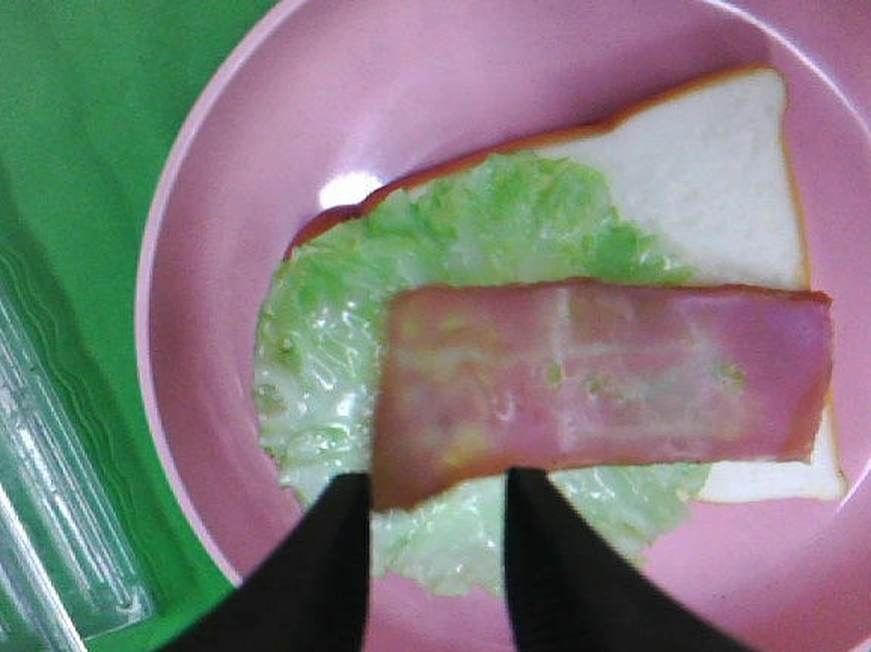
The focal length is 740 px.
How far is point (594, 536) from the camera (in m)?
0.094
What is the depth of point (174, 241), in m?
0.177
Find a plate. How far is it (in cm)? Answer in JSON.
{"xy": [339, 98], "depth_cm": 17.9}
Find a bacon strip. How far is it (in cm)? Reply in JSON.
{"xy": [561, 375], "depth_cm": 16.8}
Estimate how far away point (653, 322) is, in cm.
16.6
